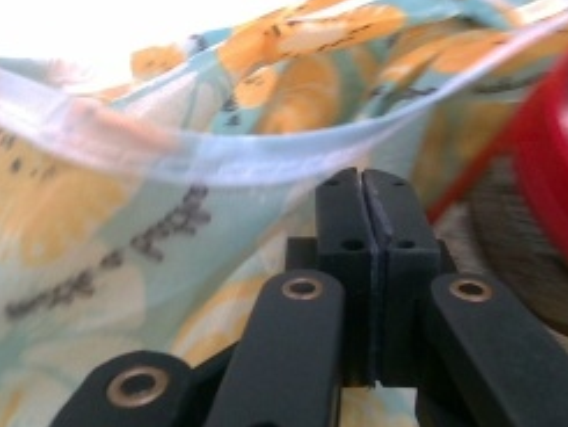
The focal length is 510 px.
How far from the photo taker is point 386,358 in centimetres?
8.4

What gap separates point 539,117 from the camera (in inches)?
3.89

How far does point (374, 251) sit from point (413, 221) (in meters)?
0.01

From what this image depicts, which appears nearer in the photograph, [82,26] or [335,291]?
[335,291]

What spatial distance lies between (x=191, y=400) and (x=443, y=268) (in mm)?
49

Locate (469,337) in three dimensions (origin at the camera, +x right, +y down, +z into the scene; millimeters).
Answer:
(24, 16, 63)

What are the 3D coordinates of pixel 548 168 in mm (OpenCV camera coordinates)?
(51, -9, 94)

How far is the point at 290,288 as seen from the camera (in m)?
0.08

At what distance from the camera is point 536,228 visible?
99mm

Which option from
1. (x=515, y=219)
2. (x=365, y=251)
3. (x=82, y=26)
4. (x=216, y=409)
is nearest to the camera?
(x=216, y=409)

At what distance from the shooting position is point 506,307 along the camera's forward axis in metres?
0.07

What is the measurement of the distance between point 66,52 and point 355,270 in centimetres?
14.2

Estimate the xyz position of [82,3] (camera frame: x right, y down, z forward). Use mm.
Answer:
(-72, -75, 188)

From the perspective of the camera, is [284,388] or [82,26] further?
[82,26]

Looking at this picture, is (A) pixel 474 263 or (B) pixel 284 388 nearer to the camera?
(B) pixel 284 388

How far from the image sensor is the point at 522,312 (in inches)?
2.65

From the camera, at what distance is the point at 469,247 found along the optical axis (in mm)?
109

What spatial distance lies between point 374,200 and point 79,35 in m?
0.13

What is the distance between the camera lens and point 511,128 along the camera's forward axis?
0.360ft

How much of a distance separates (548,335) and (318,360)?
30 mm

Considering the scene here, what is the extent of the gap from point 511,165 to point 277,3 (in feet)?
0.45

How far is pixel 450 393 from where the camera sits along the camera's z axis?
0.07 meters

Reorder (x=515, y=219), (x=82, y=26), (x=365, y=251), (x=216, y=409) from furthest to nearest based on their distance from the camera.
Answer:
(x=82, y=26), (x=515, y=219), (x=365, y=251), (x=216, y=409)
